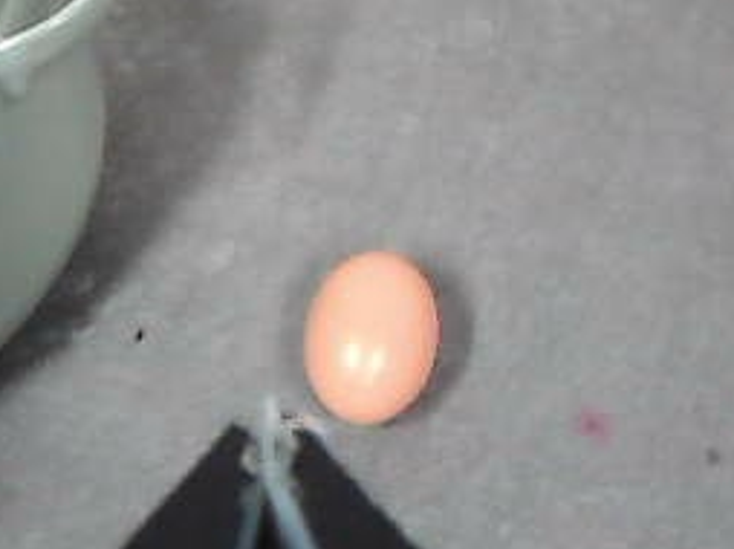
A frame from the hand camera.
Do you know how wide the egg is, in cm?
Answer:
Probably around 4.3 centimetres.
